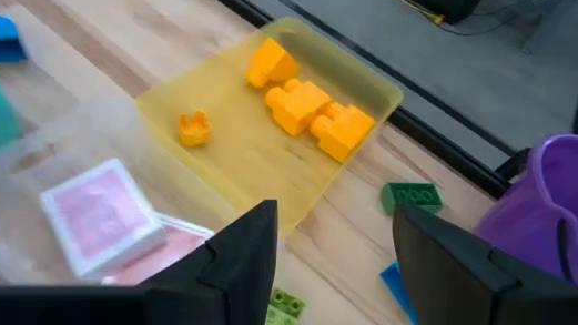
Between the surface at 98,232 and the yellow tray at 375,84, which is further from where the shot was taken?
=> The yellow tray at 375,84.
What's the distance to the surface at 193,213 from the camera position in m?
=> 0.351 m.
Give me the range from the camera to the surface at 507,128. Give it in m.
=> 2.016 m.
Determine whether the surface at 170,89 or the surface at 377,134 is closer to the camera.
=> The surface at 170,89.
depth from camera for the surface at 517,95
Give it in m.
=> 2.255 m.
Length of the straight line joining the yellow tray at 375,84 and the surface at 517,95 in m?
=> 2.288 m.
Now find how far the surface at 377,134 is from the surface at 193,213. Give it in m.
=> 0.258 m.
